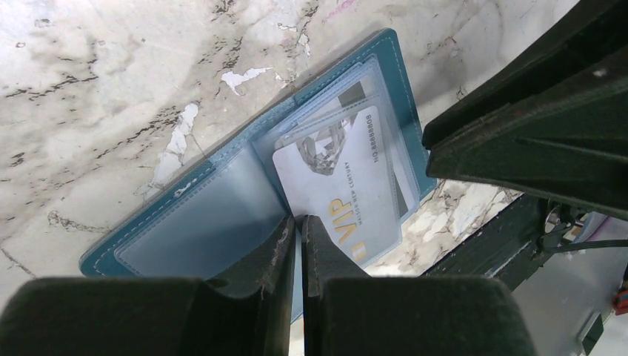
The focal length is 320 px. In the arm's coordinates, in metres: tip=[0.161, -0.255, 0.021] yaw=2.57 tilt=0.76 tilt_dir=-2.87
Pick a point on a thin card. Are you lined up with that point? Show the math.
Thin card: pixel (332, 166)
Going straight down, the gripper lands at: (290, 213)
Offset right in the picture ≈ 0.016 m
Offset up in the picture ≈ 0.025 m
Picture right, in the arm's axes = (cos(yaw), sin(yaw)) = (cos(2.57), sin(2.57)) = (-0.841, 0.541)
Picture up, in the arm's axes = (-sin(yaw), cos(yaw)) = (-0.541, -0.841)
Move = offset right × picture right + offset up × picture up = 0.016 × (-0.841, 0.541) + 0.025 × (-0.541, -0.841) = (-0.027, -0.012) m
Goal = tip + move = (0.161, -0.255) + (-0.027, -0.012) = (0.134, -0.267) m
Length of the move = √((-0.027)² + (-0.012)²) = 0.030 m
Lined up (within 0.02 m)? 0.030 ≥ 0.02, so no
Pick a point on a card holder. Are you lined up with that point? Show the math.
Card holder: pixel (215, 215)
Going straight down, the gripper lands at: (290, 213)
Offset right in the picture ≈ -0.038 m
Offset up in the picture ≈ 0.010 m
Picture right, in the arm's axes = (cos(yaw), sin(yaw)) = (cos(2.57), sin(2.57)) = (-0.841, 0.541)
Picture up, in the arm's axes = (-sin(yaw), cos(yaw)) = (-0.541, -0.841)
Move = offset right × picture right + offset up × picture up = -0.038 × (-0.841, 0.541) + 0.010 × (-0.541, -0.841) = (0.027, -0.029) m
Goal = tip + move = (0.161, -0.255) + (0.027, -0.029) = (0.188, -0.284) m
Length of the move = √(0.027² + (-0.029)²) = 0.040 m
Lined up (within 0.02 m)? 0.040 ≥ 0.02, so no
